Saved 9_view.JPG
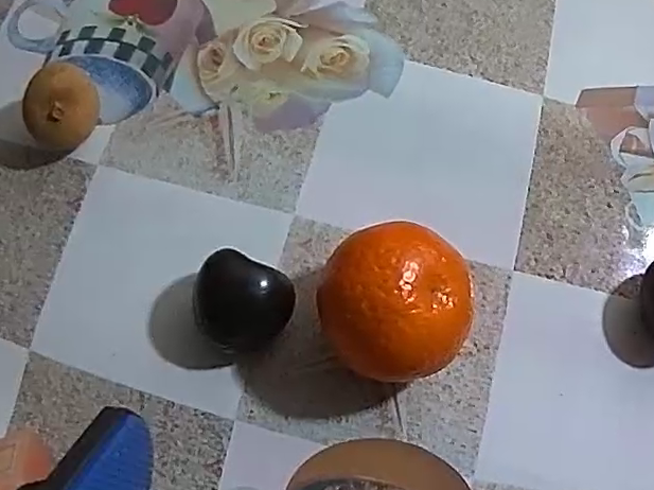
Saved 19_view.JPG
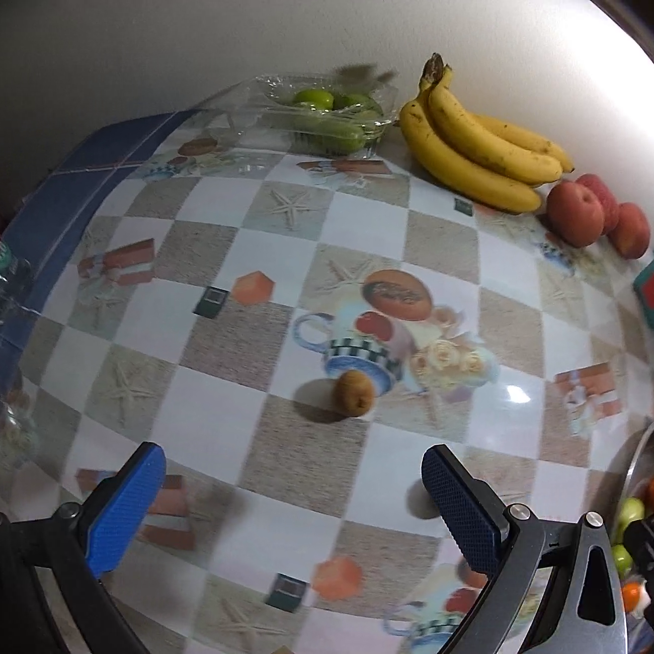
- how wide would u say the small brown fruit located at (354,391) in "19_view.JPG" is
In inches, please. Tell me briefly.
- Looks like 1.0 in.
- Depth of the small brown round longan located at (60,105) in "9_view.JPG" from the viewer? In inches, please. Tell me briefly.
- Depth: 6.7 in.
